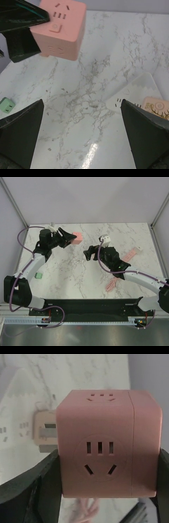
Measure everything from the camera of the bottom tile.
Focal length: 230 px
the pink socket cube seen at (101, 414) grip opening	5.7cm
